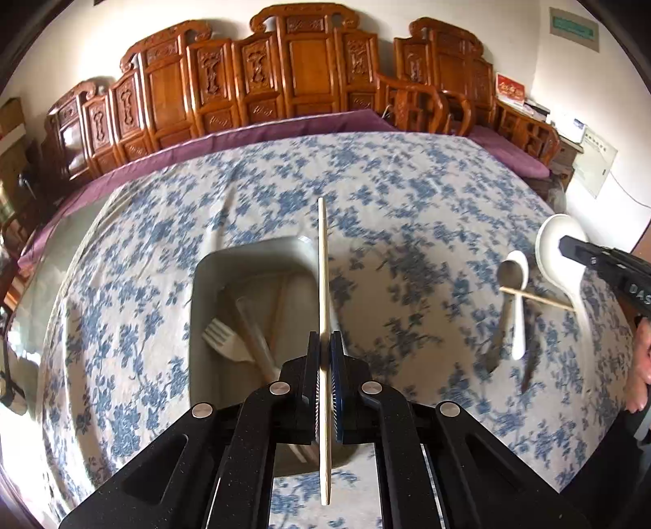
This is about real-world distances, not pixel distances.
How distant is point (528, 342) from point (362, 241)? No need to be exact. Tell me briefly.

About 25 centimeters, straight-line.

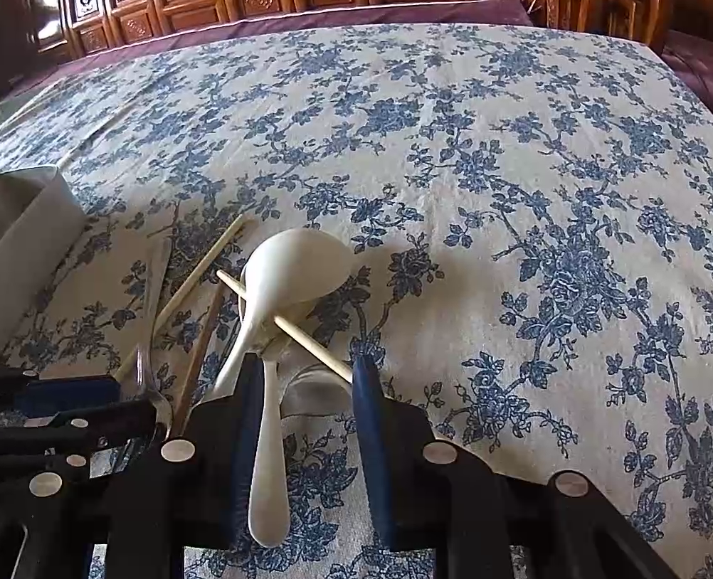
How distant is point (313, 569) from point (301, 87)? No need to be exact. Tell me briefly.

About 42 centimeters, straight-line.

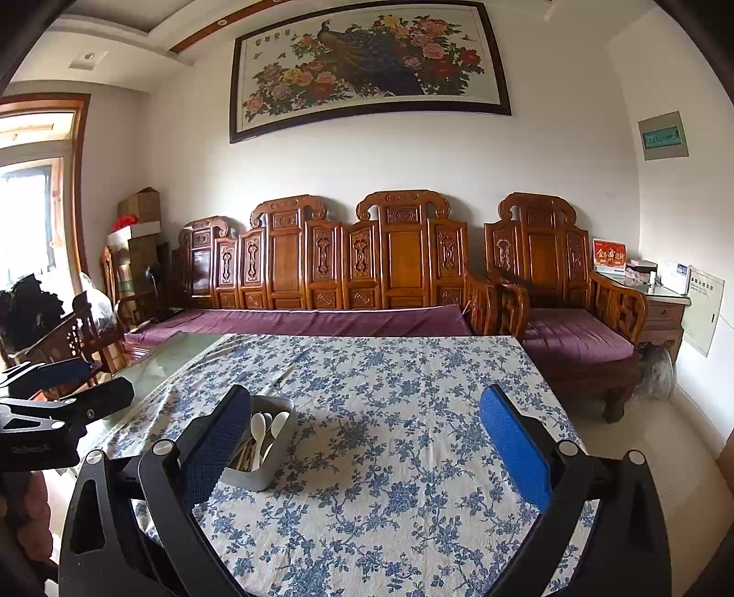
How distant is point (363, 322) from point (586, 167)? No need to be exact. Tell me briefly.

About 169 centimeters, straight-line.

